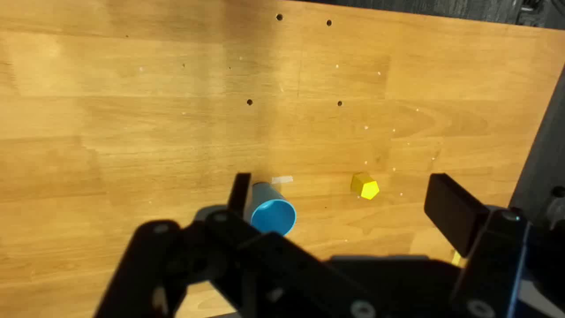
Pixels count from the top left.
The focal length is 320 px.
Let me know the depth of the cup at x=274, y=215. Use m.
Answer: Looks like 0.592 m.
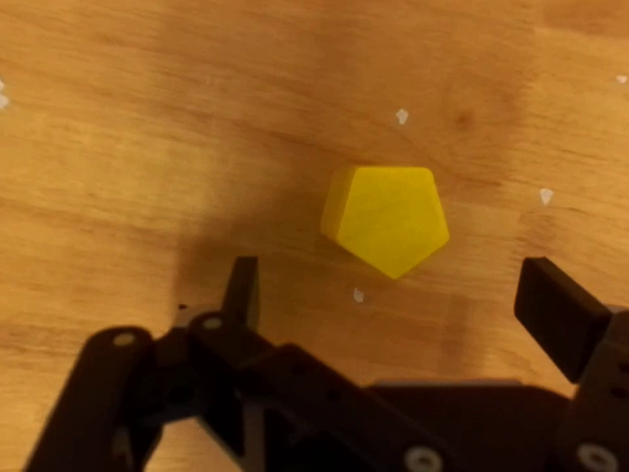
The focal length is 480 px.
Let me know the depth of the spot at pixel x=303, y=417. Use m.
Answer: Looks like 0.080 m.
